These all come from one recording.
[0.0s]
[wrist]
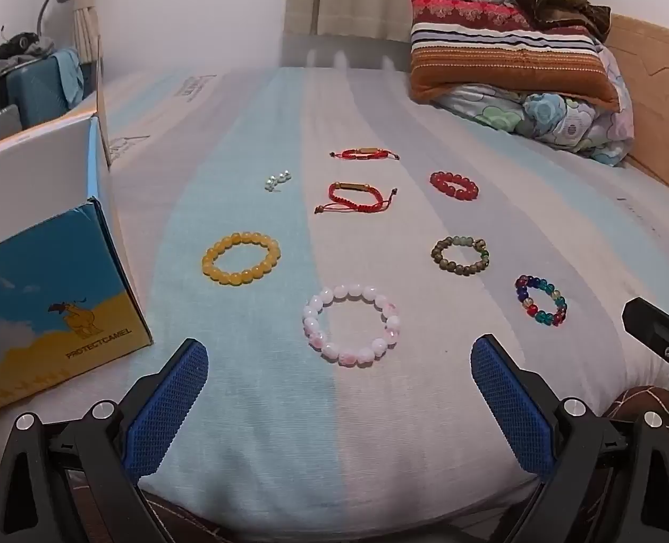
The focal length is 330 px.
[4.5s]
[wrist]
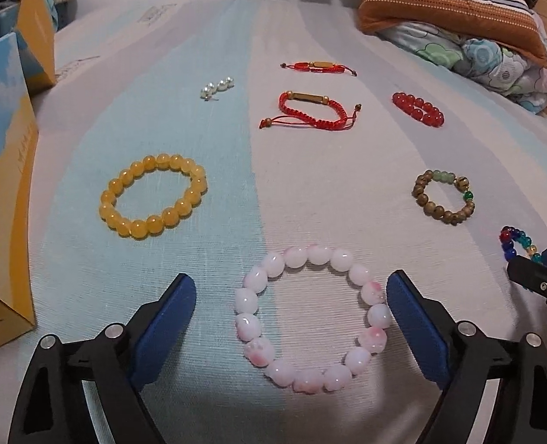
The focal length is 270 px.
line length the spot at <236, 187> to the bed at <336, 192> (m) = 0.062
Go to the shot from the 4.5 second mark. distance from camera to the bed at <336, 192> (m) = 0.163
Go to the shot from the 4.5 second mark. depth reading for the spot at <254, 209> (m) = 0.150
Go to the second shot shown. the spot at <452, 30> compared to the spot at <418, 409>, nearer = spot at <418, 409>
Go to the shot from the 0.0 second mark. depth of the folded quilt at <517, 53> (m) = 0.658
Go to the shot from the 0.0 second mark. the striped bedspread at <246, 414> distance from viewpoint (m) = 0.181
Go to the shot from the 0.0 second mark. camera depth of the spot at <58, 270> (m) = 0.128
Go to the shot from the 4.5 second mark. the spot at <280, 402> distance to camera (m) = 0.090
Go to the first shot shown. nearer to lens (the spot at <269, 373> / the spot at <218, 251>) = spot at <269, 373>
